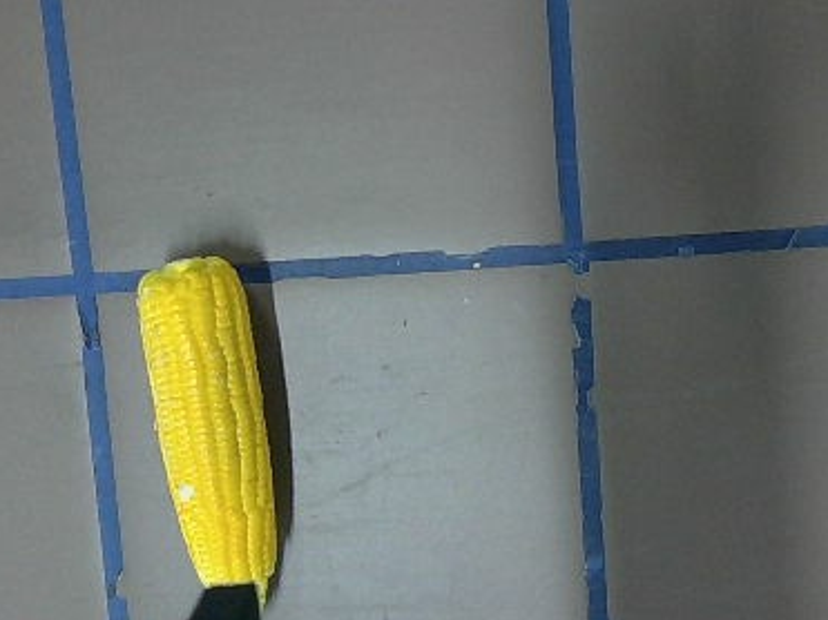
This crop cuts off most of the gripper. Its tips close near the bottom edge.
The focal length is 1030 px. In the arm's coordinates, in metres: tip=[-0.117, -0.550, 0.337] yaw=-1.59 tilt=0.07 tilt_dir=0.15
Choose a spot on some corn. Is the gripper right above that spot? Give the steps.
Corn: pixel (213, 447)
Spot straight below the gripper: (528, 315)
Gap right in the image ≈ -0.147 m
Gap up in the image ≈ -0.053 m
Image right, in the arm's axes = (cos(yaw), sin(yaw)) = (cos(-1.59), sin(-1.59)) = (-0.019, -1.000)
Image up, in the arm's axes = (-sin(yaw), cos(yaw)) = (1.000, -0.019)
Move = gap right × image right + gap up × image up = -0.147 × (-0.019, -1.000) + (-0.053) × (1.000, -0.019) = (-0.050, 0.148) m
Target = tip + move = (-0.117, -0.550) + (-0.050, 0.148) = (-0.167, -0.402) m
Length of the move = √((-0.050)² + 0.148²) = 0.156 m
Lined up (within 0.02 m)? 0.156 ≥ 0.02, so no
